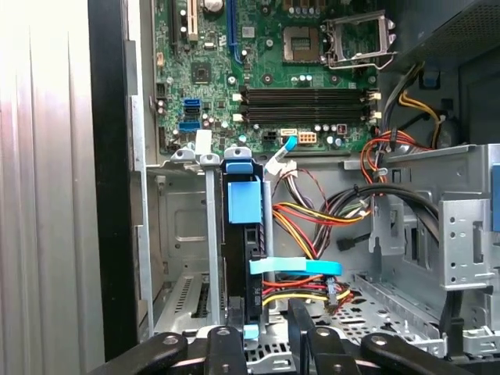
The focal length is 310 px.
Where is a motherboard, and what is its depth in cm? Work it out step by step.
Position in the image: (245, 74)
Edge pixels: (156, 77), (376, 77)
Size in pixels = 376 - 156 = 220 px
Real size ~ 24.3 cm
Distance from the camera = focal length * real size / size in pixels = 310 * 24.3 / 220 = 34.2 cm
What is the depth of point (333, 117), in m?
0.340
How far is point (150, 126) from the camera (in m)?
0.307
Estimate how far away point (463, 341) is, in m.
0.202
